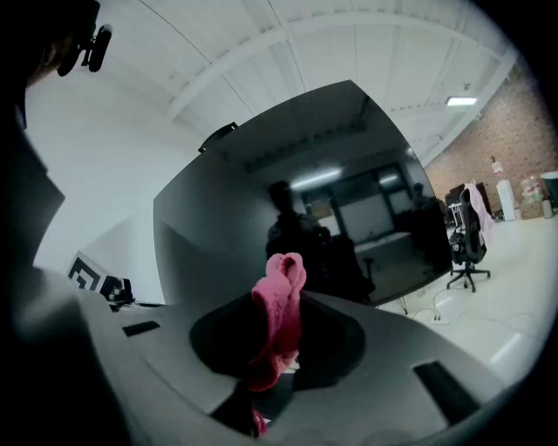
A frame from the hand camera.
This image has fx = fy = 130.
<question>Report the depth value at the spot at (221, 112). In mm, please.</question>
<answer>1248 mm</answer>
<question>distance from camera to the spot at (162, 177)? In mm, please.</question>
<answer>852 mm</answer>
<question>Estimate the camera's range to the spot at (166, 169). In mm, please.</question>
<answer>898 mm</answer>
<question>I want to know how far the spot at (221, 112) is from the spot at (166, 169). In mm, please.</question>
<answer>980 mm</answer>
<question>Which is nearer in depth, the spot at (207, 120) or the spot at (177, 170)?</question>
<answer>the spot at (177, 170)</answer>
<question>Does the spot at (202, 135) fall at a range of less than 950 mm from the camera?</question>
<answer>no</answer>
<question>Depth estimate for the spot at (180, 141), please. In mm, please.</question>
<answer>1070 mm</answer>
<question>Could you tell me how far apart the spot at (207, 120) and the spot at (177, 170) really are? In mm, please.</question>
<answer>838 mm</answer>
